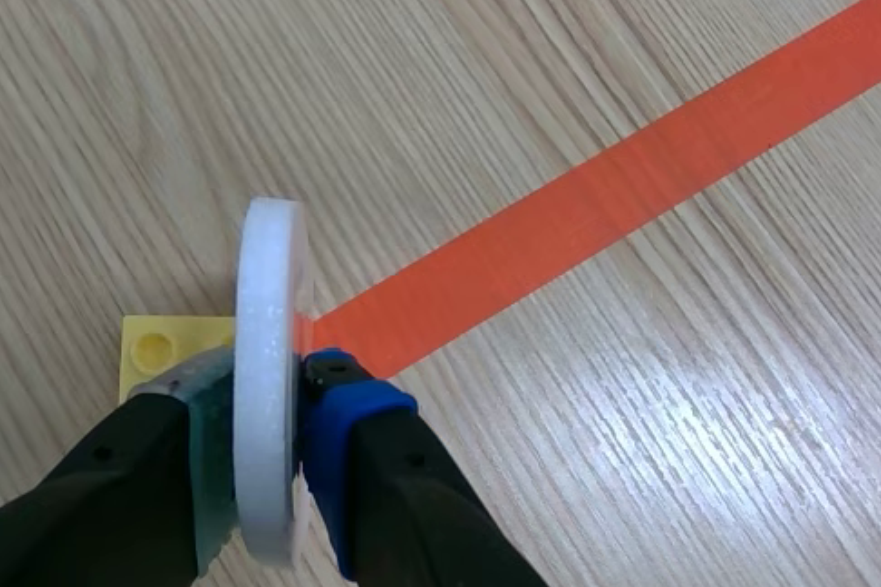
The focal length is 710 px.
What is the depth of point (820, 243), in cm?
16.5
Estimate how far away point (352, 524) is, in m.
0.10
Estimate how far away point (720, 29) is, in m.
0.17
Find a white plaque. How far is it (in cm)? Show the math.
Position in the image: (269, 290)
Edge pixels: (270, 564), (274, 200)
Span in pixels = √((274 - 270)² + (564 - 200)²) = 364 px
Physical span ≈ 5.3 cm
Depth = focal length · physical span / span in pixels = 710 · 5.3 / 364 = 10.3 cm
